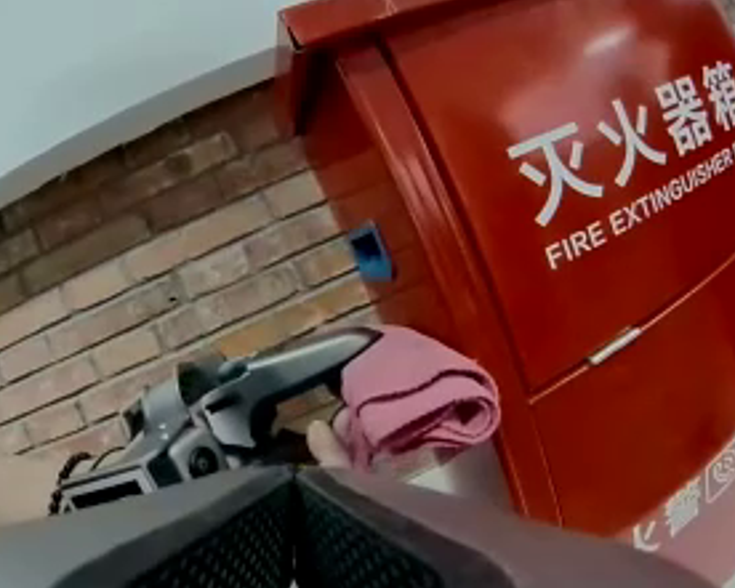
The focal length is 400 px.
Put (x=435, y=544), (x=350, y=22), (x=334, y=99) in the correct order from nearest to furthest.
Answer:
(x=435, y=544) → (x=350, y=22) → (x=334, y=99)

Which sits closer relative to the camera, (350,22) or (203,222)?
(350,22)

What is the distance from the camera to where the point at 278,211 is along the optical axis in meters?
0.587

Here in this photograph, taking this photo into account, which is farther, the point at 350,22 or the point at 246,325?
the point at 246,325

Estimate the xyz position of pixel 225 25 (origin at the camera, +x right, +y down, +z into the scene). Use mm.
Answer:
(-169, -336, 417)

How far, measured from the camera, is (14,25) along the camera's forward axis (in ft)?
1.101

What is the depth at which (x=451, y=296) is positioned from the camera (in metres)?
0.190

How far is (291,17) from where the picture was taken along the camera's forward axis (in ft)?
0.504

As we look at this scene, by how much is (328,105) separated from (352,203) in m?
0.068

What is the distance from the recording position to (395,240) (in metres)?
0.217

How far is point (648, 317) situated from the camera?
0.722 feet

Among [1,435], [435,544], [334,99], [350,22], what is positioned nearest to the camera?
[435,544]

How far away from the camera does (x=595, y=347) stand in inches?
8.35

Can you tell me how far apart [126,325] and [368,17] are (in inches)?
21.95

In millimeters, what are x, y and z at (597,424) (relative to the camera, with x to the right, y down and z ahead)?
(132, 74, 216)

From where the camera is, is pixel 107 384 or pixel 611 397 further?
pixel 107 384

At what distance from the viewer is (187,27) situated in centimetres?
40.4

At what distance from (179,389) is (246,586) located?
0.146 meters

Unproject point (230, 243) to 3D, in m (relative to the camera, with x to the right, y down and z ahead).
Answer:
(-0.204, -0.075, 0.573)

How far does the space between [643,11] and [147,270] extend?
0.629 meters

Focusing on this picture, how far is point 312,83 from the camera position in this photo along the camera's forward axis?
0.208 m

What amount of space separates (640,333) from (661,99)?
0.141 metres

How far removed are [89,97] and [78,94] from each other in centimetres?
1.5
